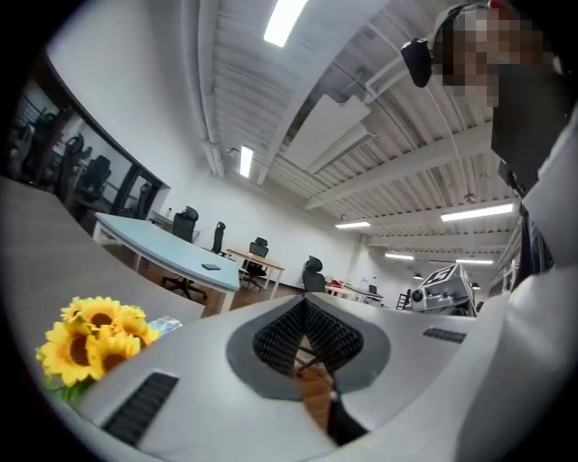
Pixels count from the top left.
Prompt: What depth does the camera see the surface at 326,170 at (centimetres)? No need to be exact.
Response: It's 279 centimetres away.

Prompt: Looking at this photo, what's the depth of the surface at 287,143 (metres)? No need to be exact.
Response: The depth is 2.40 metres.

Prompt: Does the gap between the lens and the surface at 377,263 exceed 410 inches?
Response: nope

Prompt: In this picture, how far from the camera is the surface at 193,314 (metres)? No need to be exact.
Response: Around 0.35 metres.

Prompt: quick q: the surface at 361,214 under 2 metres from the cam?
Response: nope

